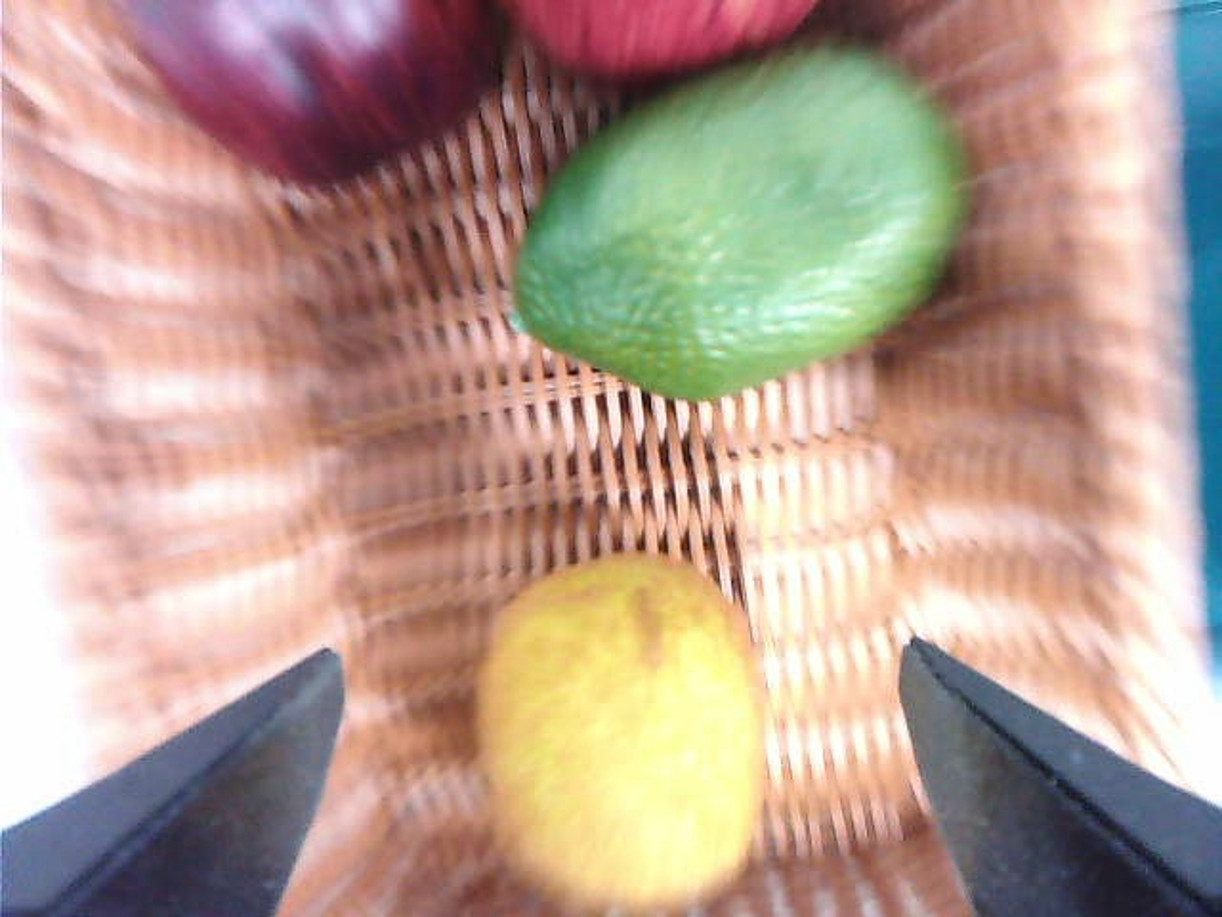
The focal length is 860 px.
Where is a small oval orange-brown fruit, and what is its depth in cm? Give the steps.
Pixel: (621, 726)
Edges: (478, 738), (763, 726)
Span in pixels = sqrt((763 - 478)^2 + (738 - 726)^2) = 285 px
Actual span: about 5.6 cm
Distance from the camera = focal length * actual span / span in pixels = 860 * 5.6 / 285 = 16.9 cm
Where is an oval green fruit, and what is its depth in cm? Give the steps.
Pixel: (743, 224)
Edges: (514, 312), (959, 144)
Span in pixels = sqrt((959 - 514)^2 + (312 - 144)^2) = 476 px
Actual span: about 8.4 cm
Distance from the camera = focal length * actual span / span in pixels = 860 * 8.4 / 476 = 15.2 cm
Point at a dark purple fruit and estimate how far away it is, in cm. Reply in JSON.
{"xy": [308, 79], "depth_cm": 14.9}
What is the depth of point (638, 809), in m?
0.157
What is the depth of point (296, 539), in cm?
19.6
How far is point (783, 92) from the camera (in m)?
0.142
